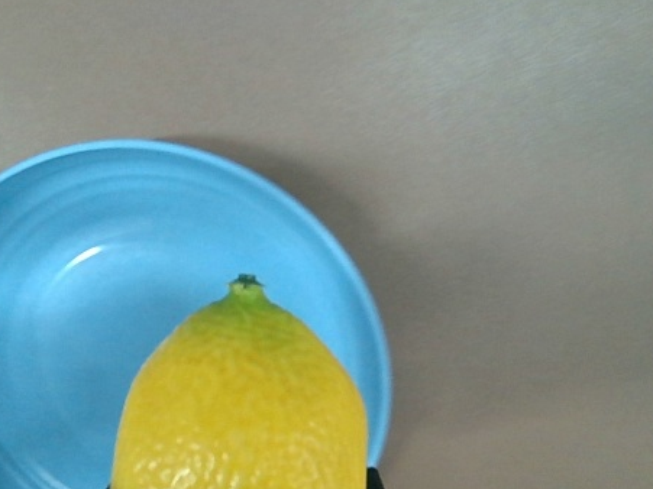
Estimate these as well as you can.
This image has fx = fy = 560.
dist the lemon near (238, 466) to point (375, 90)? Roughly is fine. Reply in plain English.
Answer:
approx 16 cm
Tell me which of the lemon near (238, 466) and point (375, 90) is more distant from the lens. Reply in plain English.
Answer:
That's point (375, 90).
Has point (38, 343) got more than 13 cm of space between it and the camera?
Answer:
yes
